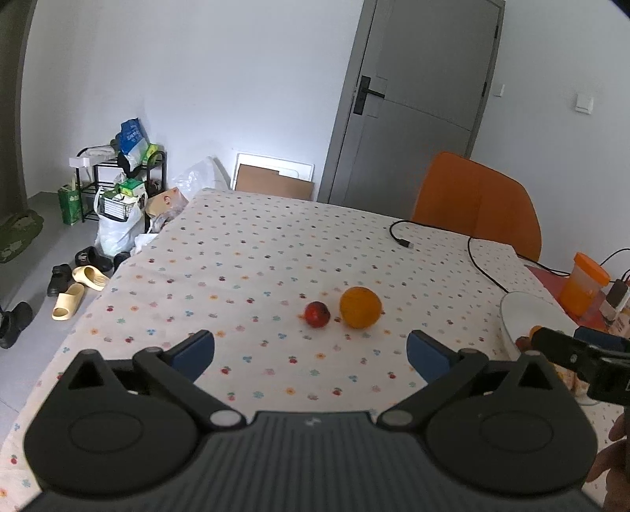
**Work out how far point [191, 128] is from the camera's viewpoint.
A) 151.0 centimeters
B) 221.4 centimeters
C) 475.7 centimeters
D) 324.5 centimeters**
A) 151.0 centimeters

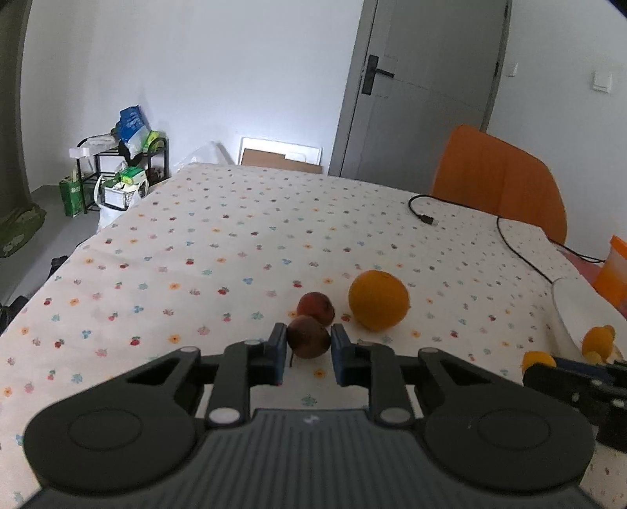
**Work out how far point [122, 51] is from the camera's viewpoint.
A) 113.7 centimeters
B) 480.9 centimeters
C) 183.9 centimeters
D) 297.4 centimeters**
A) 113.7 centimeters

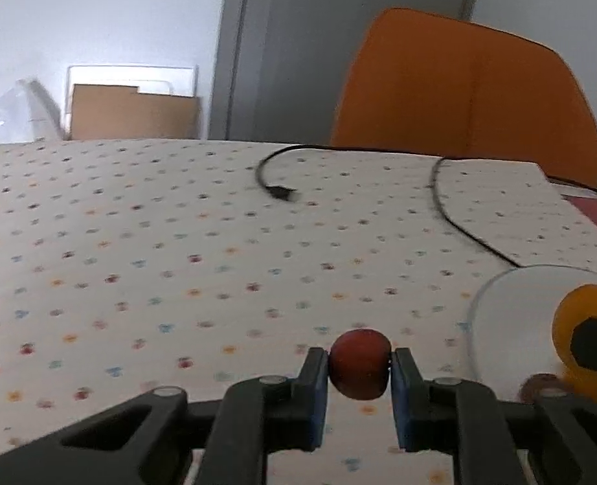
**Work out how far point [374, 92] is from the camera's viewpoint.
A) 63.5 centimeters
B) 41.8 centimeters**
A) 63.5 centimeters

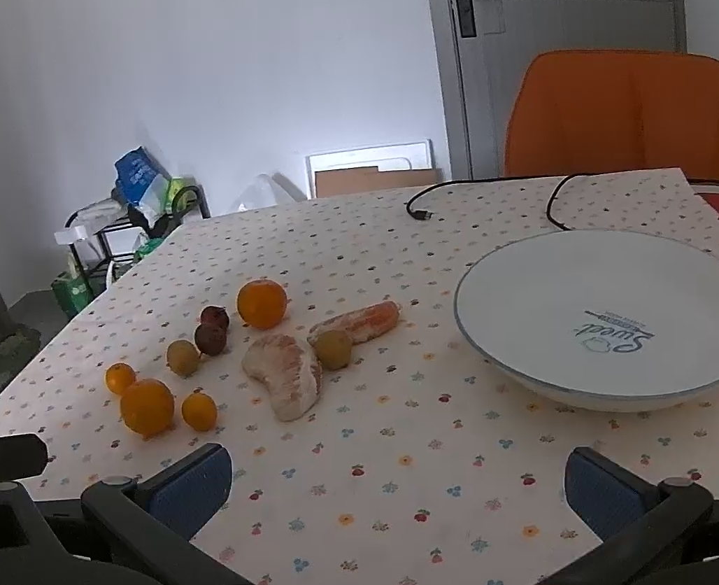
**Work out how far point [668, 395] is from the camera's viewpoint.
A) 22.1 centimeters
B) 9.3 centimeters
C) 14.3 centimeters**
A) 22.1 centimeters

